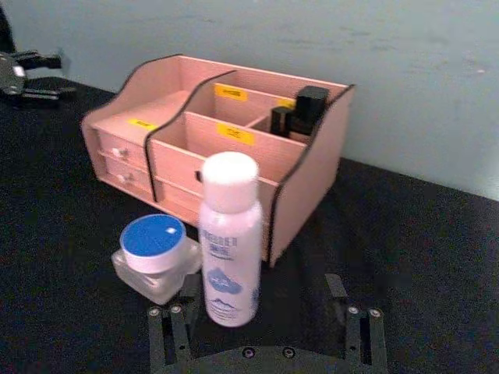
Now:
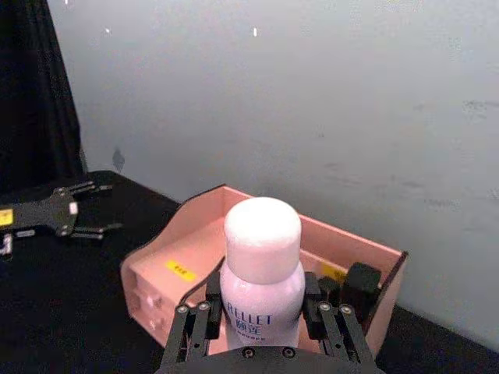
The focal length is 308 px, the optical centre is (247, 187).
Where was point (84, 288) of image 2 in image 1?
[47, 164]
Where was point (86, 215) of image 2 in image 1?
[36, 111]
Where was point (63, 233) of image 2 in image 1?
[12, 92]
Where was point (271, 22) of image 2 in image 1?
out of view
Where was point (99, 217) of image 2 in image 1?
[51, 112]
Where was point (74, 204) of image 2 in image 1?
[20, 68]
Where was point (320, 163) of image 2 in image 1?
[273, 25]
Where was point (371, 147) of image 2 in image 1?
out of view
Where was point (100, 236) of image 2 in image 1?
[55, 97]
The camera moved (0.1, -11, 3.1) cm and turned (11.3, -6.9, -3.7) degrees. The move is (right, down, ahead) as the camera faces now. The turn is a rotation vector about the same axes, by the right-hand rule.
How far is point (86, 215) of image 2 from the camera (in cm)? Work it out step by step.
Match in image 1: (36, 111)
Lens distortion: small
Corrected for the turn = (36, 111) rotated by (-11.3, 6.9, 3.7) degrees = (95, 165)
Disparity in y = 165 − 215 = -50 px
Pixels from centre = 165 − 187 = -22 px
Depth = (focal length × move down − pixels from centre × move ahead) / disparity = (308 × (-11) − (-22) × 3.1) / (-50) = (-3388 − (-68.2)) / (-50) = -3319.8 / (-50) = 66.4 cm
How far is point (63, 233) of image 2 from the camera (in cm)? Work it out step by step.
Match in image 1: (12, 92)
Lens distortion: small
Corrected for the turn = (12, 92) rotated by (-11.3, 6.9, 3.7) degrees = (78, 148)
Disparity in y = 148 − 233 = -85 px
Pixels from centre = 148 − 187 = -39 px
Depth = (focal length × move down − pixels from centre × move ahead) / disparity = (308 × (-11) − (-39) × 3.1) / (-85) = (-3388 − (-120.9)) / (-85) = -3267.1 / (-85) = 38.4 cm
